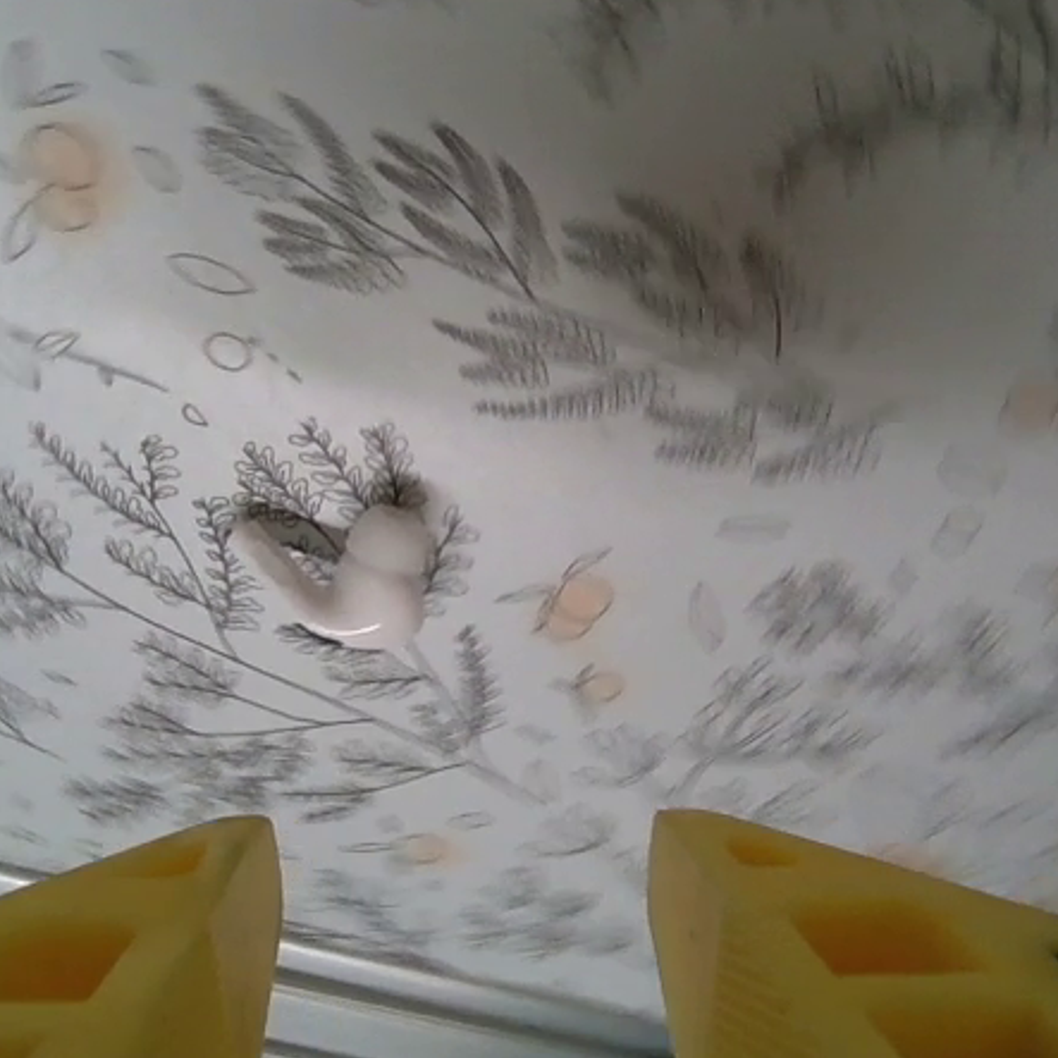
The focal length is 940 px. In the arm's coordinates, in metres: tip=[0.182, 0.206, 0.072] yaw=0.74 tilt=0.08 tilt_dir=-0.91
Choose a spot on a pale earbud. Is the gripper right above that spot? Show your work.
Pale earbud: at (368, 607)
Going straight down, the gripper lands at: (460, 526)
Gap right in the image ~ -0.015 m
Gap up in the image ~ -0.013 m
Image right, in the arm's axes = (cos(yaw), sin(yaw)) = (cos(0.74), sin(0.74)) = (0.738, 0.674)
Image up, in the arm's axes = (-sin(yaw), cos(yaw)) = (-0.674, 0.738)
Move = gap right * image right + gap up * image up = -0.015 * (0.738, 0.674) + (-0.013) * (-0.674, 0.738) = (-0.002, -0.020) m
Goal = tip + move = (0.182, 0.206) + (-0.002, -0.020) = (0.180, 0.186) m
Distance to move = sqrt((-0.002)**2 + (-0.020)**2) = 0.02010 m
Lined up (within 0.02 m)? 0.02010 >= 0.02, so no
